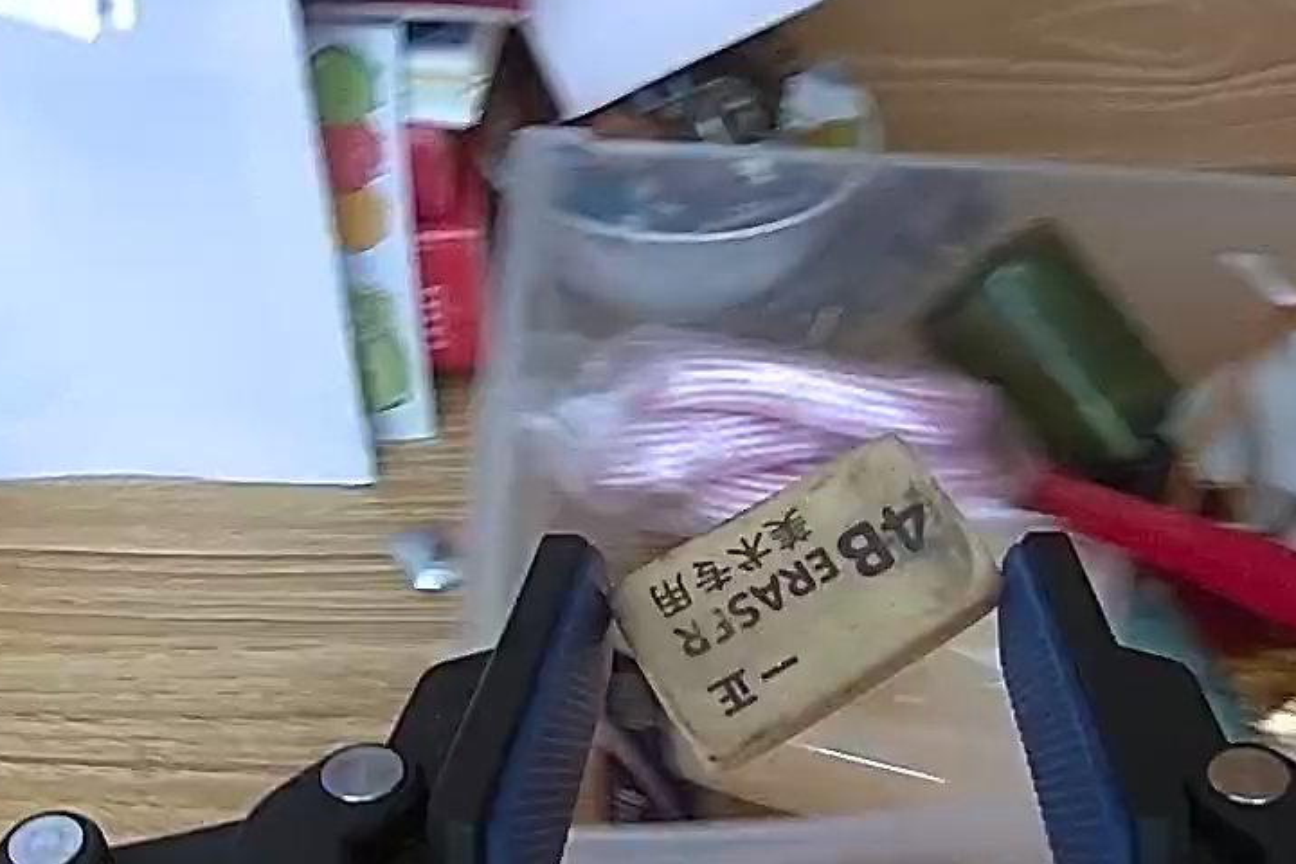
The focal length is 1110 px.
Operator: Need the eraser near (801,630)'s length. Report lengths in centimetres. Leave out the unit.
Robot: 4.0
